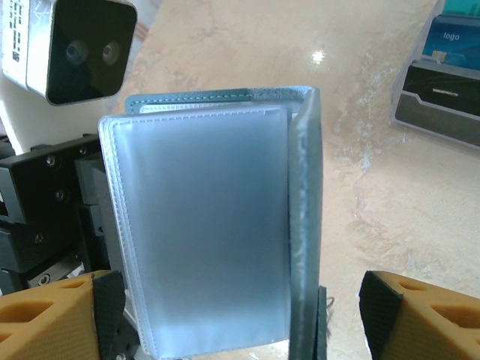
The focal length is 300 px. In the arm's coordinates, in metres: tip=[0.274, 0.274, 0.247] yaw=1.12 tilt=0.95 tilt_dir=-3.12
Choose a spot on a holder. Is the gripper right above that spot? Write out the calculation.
Holder: pixel (202, 225)
Where the gripper would land: (262, 284)
Gap right in the image: about -0.011 m
Gap up in the image: about 0.019 m
Image right, in the arm's axes = (cos(yaw), sin(yaw)) = (cos(1.12), sin(1.12)) = (0.436, 0.900)
Image up, in the arm's axes = (-sin(yaw), cos(yaw)) = (-0.900, 0.436)
Move = gap right * image right + gap up * image up = -0.011 * (0.436, 0.900) + 0.019 * (-0.900, 0.436) = (-0.022, -0.002) m
Goal = tip + move = (0.274, 0.274) + (-0.022, -0.002) = (0.252, 0.272) m
Distance to move = sqrt((-0.022)^2 + (-0.002)^2) = 0.022 m
Lined up (within 0.02 m)? 0.022 >= 0.02, so no
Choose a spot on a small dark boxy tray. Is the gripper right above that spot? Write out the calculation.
Small dark boxy tray: pixel (435, 104)
Where the gripper would land: (262, 284)
Gap right in the image: about 0.076 m
Gap up in the image: about 0.148 m
Image right, in the arm's axes = (cos(yaw), sin(yaw)) = (cos(1.12), sin(1.12)) = (0.436, 0.900)
Image up, in the arm's axes = (-sin(yaw), cos(yaw)) = (-0.900, 0.436)
Move = gap right * image right + gap up * image up = 0.076 * (0.436, 0.900) + 0.148 * (-0.900, 0.436) = (-0.100, 0.133) m
Goal = tip + move = (0.274, 0.274) + (-0.100, 0.133) = (0.174, 0.407) m
Distance to move = sqrt((-0.100)^2 + 0.133^2) = 0.166 m
Lined up (within 0.02 m)? 0.166 >= 0.02, so no
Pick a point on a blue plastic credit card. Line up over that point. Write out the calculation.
Blue plastic credit card: pixel (454, 33)
Where the gripper would land: (262, 284)
Gap right in the image: about 0.100 m
Gap up in the image: about 0.196 m
Image right, in the arm's axes = (cos(yaw), sin(yaw)) = (cos(1.12), sin(1.12)) = (0.436, 0.900)
Image up, in the arm's axes = (-sin(yaw), cos(yaw)) = (-0.900, 0.436)
Move = gap right * image right + gap up * image up = 0.100 * (0.436, 0.900) + 0.196 * (-0.900, 0.436) = (-0.133, 0.175) m
Goal = tip + move = (0.274, 0.274) + (-0.133, 0.175) = (0.141, 0.449) m
Distance to move = sqrt((-0.133)^2 + 0.175^2) = 0.220 m
Already lined up (within 0.02 m)? 0.220 >= 0.02, so no
